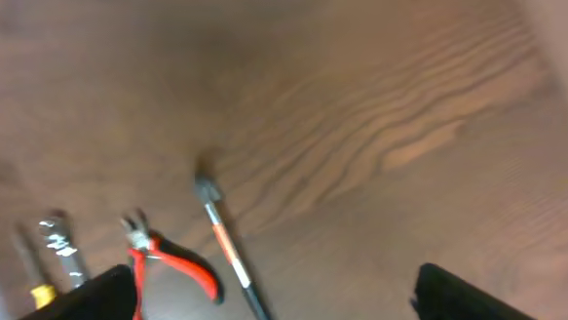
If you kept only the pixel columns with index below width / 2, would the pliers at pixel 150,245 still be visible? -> yes
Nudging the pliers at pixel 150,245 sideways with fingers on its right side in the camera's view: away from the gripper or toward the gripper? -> away from the gripper
